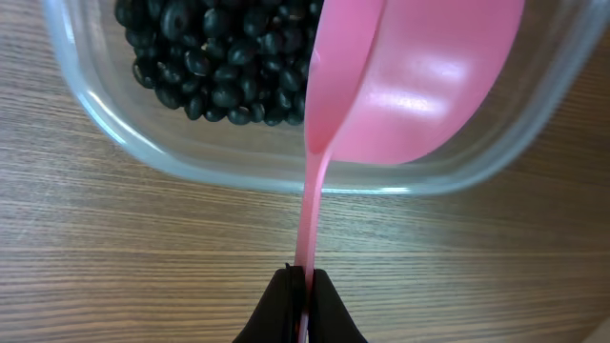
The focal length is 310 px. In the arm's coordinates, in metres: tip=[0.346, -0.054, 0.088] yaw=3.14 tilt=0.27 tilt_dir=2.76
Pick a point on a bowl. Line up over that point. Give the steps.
Bowl: at (249, 156)
Spot straight below the gripper: (259, 146)
Error right in the picture: about -0.006 m
Error up in the picture: about -0.006 m
Picture right, in the arm's axes = (cos(yaw), sin(yaw)) = (cos(3.14), sin(3.14)) = (-1.000, 0.002)
Picture up, in the arm's axes = (-sin(yaw), cos(yaw)) = (-0.002, -1.000)
Move = error right * picture right + error up * picture up = -0.006 * (-1.000, 0.002) + (-0.006) * (-0.002, -1.000) = (0.006, 0.006) m
Goal = tip + move = (0.346, -0.054) + (0.006, 0.006) = (0.352, -0.048) m
Distance to move = sqrt(0.006^2 + 0.006^2) = 0.008 m
Lined up before moving (within 0.02 m)? 0.008 < 0.02, so yes
